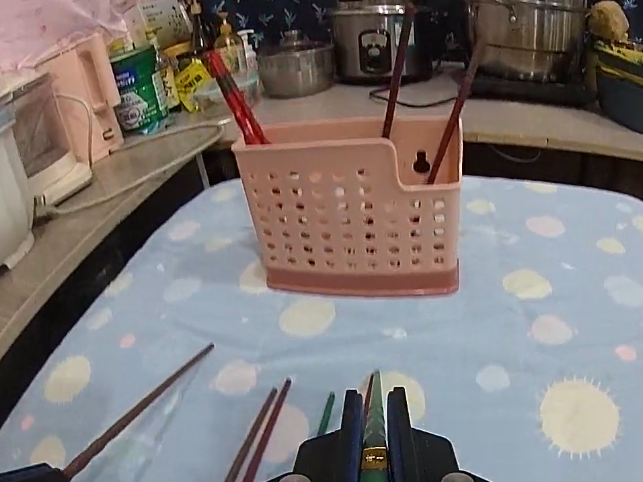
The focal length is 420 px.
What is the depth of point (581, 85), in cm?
72.7
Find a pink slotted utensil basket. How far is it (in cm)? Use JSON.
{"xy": [346, 214], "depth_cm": 33.3}
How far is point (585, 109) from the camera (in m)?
0.734
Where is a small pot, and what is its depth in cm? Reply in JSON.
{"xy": [297, 69], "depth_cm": 81.7}
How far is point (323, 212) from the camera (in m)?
0.335
